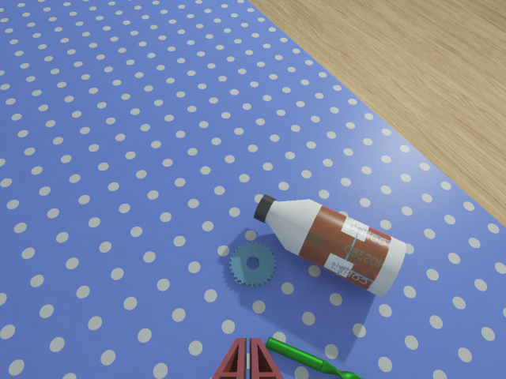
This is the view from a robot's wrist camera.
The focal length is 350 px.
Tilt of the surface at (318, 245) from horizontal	48°
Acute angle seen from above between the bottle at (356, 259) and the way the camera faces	65°
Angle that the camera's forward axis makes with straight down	34°
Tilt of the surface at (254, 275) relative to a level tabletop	0°
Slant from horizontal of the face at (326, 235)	25°
